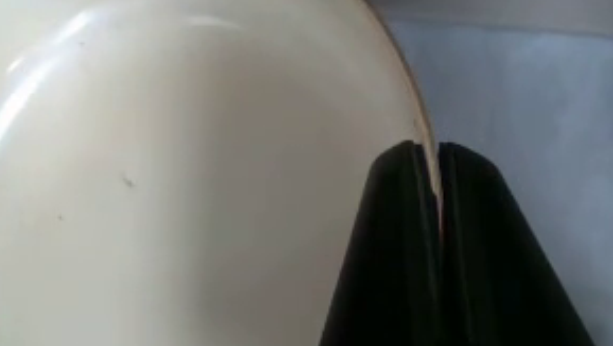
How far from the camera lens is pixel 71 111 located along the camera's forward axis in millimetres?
182

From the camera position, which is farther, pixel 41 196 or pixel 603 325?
pixel 603 325

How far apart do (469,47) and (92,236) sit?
2.141 ft

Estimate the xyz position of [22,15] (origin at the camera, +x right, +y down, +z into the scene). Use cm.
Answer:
(-6.8, -3.8, 17.9)

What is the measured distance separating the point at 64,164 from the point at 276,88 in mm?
59

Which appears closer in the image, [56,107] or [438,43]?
[56,107]

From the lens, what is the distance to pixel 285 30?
0.531 feet

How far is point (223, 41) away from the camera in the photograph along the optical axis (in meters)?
0.169

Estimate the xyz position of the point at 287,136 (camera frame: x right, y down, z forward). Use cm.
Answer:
(-0.3, -0.8, 16.2)

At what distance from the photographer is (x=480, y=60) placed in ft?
2.506

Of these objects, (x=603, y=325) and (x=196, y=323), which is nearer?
(x=196, y=323)

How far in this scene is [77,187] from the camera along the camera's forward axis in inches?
7.11

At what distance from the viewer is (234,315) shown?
16.5 centimetres

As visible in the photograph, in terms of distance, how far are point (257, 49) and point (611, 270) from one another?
0.642 metres

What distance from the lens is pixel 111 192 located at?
0.178m

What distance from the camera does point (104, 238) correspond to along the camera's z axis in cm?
17.8

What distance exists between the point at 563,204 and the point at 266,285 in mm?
631

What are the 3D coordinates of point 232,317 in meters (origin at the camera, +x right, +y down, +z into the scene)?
(-0.016, 0.034, 0.165)

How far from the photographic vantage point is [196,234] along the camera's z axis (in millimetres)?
170

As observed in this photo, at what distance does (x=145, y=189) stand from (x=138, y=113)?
1.9 cm

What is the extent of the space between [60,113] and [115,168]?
21 mm
